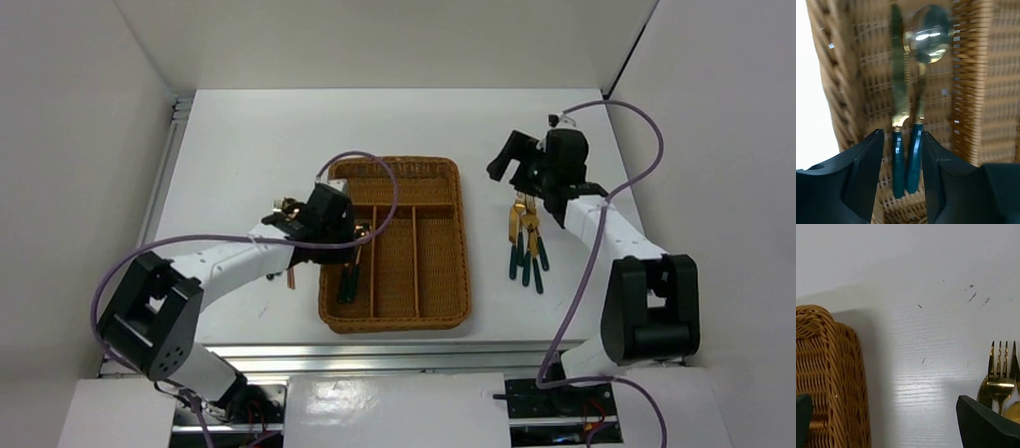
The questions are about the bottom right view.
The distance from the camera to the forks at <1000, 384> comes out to 9.3 inches.
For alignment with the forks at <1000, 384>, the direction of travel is right.
